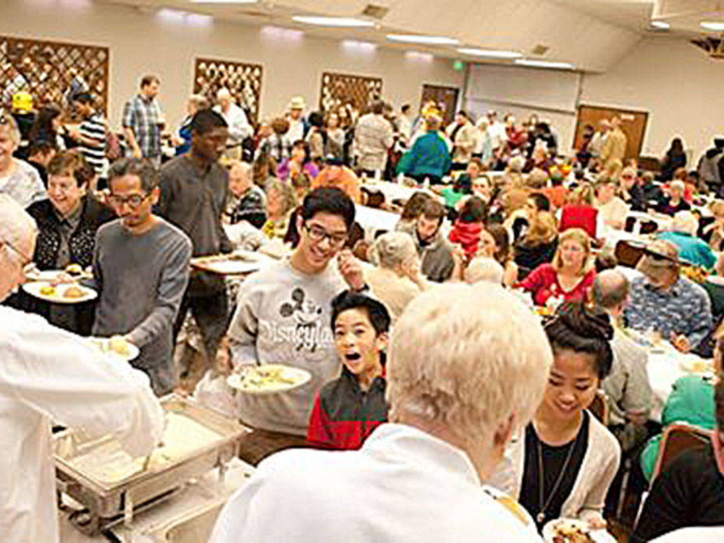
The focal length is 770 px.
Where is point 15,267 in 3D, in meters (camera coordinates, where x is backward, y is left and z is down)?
(-1.88, 0.87, -0.01)

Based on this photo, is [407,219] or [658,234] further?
[658,234]

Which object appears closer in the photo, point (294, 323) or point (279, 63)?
point (294, 323)

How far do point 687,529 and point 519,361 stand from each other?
450mm

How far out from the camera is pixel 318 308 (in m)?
2.92

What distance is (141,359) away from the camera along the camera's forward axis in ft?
10.7

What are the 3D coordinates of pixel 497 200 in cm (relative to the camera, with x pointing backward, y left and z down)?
(-802, -138, -72)

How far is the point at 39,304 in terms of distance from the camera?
406 cm

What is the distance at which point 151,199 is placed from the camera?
124 inches

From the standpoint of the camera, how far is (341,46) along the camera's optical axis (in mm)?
16981

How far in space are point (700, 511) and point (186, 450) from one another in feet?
4.67

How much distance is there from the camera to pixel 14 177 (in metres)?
4.22

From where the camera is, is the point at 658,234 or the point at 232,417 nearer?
the point at 232,417

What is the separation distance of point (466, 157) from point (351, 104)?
459cm

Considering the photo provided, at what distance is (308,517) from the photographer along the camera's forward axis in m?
1.13

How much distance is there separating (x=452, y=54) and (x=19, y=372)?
17964 mm

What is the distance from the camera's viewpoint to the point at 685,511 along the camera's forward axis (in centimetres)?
220

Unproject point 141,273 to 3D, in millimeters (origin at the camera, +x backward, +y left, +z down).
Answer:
(-3139, 914, 8)

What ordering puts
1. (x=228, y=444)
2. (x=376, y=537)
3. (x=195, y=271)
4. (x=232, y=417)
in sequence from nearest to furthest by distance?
(x=376, y=537)
(x=228, y=444)
(x=232, y=417)
(x=195, y=271)

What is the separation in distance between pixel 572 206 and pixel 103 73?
8794mm

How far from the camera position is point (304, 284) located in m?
2.93

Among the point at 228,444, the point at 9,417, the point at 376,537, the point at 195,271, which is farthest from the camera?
the point at 195,271

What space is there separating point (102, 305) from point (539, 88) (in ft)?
61.1
